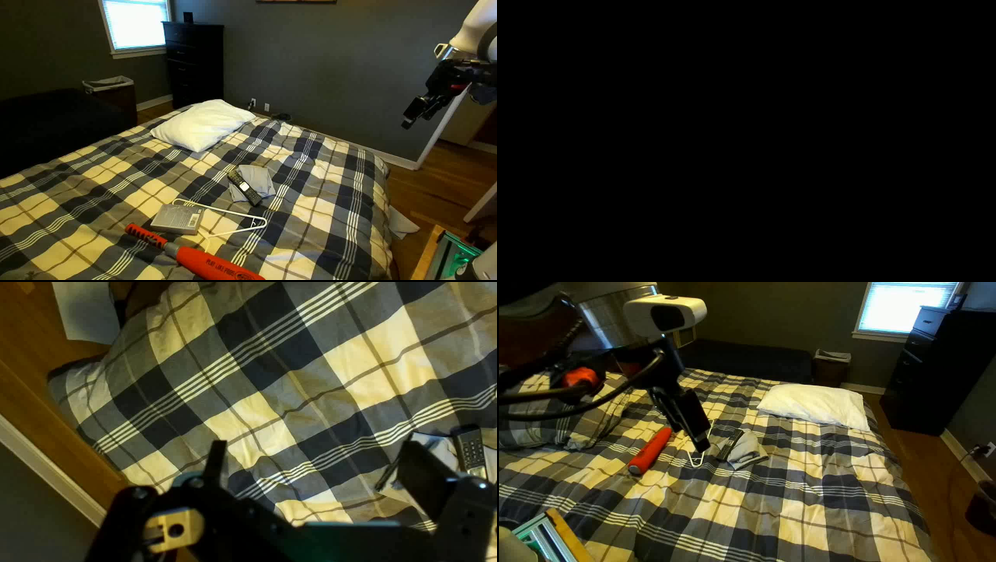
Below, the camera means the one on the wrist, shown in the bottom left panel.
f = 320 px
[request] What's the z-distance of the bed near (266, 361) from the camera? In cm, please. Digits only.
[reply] 62.4
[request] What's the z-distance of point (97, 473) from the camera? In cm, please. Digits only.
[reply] 202.6
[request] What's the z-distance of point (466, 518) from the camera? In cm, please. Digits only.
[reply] 8.9
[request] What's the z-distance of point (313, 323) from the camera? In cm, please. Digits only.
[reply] 57.3
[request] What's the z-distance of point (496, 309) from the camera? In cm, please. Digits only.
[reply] 51.8
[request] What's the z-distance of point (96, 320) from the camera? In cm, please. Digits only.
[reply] 141.7
